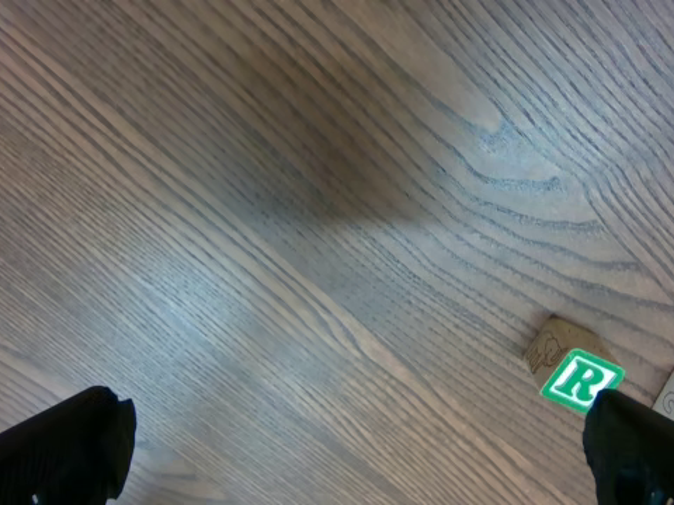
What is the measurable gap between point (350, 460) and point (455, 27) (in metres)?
0.247

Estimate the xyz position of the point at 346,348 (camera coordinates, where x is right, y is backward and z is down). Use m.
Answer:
(0.005, -0.254, 0.054)

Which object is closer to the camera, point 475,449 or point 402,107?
point 402,107

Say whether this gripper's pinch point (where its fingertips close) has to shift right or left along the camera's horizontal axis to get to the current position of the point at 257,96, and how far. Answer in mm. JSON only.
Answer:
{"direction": "left", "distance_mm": 37}

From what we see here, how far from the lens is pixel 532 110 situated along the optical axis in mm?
201

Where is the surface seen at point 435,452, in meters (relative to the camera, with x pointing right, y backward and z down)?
(0.060, -0.275, 0.122)

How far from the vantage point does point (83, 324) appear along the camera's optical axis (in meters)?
0.265

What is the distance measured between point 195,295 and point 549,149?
19.3cm

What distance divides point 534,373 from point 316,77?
17.8 centimetres

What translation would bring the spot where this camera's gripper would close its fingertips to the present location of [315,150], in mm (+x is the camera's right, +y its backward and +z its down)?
(-10, -121, -82)

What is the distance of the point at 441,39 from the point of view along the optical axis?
0.194 m

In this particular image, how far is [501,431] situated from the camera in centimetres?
26.5

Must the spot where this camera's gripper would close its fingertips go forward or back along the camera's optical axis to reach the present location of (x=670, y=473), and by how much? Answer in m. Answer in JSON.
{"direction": "back", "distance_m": 0.027}

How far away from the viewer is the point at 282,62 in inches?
8.00

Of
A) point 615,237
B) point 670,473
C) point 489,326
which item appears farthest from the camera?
point 489,326

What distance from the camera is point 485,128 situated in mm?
205

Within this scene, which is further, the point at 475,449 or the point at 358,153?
the point at 475,449

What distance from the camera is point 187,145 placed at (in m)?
0.221

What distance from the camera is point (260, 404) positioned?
27.4cm

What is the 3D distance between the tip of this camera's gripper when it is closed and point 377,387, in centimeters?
17.4

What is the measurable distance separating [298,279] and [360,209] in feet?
0.165

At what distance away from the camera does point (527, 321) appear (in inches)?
9.36

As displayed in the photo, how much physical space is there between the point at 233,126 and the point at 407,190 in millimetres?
88

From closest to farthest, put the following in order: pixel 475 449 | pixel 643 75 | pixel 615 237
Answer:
pixel 643 75
pixel 615 237
pixel 475 449

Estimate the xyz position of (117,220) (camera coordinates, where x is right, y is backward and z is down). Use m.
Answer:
(-0.115, -0.239, -0.017)

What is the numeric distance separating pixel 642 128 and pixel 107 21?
24.3 cm

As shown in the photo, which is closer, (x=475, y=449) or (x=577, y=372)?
(x=577, y=372)
